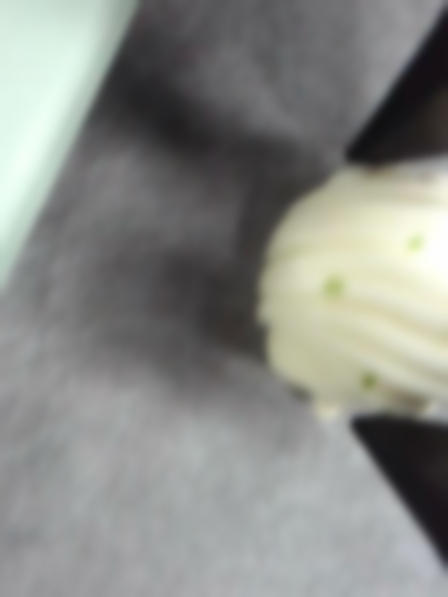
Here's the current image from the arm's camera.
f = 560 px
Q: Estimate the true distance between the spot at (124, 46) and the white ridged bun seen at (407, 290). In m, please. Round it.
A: 0.07
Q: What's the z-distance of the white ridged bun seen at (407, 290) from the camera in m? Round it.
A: 0.10
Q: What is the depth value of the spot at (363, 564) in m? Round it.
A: 0.14
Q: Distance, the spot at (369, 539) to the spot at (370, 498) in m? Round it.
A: 0.01
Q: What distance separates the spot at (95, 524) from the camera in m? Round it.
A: 0.12
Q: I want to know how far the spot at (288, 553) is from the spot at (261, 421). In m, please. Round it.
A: 0.03
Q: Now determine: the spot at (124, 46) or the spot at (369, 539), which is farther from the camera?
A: spot at (369, 539)
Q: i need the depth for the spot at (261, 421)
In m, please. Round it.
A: 0.13
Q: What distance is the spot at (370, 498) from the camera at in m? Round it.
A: 0.14
